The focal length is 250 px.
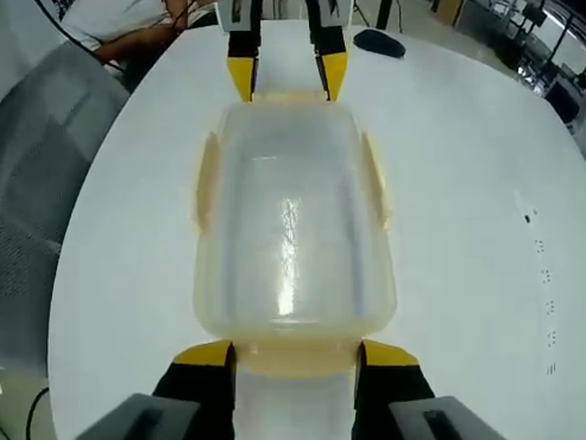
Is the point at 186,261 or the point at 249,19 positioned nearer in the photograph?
the point at 249,19

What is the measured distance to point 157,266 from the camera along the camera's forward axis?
0.648 ft

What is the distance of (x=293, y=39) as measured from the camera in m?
0.386

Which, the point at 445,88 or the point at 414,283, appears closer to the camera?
the point at 414,283

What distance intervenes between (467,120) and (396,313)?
32.6 cm

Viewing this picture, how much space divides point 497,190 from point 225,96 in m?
0.384

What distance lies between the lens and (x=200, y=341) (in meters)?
0.173

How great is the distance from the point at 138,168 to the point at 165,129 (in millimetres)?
64

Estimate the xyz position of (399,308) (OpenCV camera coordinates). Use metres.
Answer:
(0.090, 0.074, 0.188)

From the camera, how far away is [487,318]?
18.0cm

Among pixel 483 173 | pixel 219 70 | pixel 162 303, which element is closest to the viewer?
pixel 162 303

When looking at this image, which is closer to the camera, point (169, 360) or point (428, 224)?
point (169, 360)

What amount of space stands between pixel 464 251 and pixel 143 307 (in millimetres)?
309

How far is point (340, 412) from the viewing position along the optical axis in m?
0.150

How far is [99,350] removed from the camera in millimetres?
157

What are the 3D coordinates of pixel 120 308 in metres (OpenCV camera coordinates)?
(-0.157, 0.080, 0.178)

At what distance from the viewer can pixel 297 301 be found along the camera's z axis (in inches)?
7.35

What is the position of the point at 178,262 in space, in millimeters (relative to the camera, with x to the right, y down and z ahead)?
(-100, 37, 201)

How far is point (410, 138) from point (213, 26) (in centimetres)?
51.2

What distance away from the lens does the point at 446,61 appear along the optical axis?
1.321 feet

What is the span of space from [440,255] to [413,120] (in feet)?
0.612

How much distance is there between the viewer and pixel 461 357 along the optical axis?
0.542 feet

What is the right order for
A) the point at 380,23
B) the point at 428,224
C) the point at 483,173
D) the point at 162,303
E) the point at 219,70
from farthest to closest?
the point at 380,23, the point at 219,70, the point at 483,173, the point at 428,224, the point at 162,303
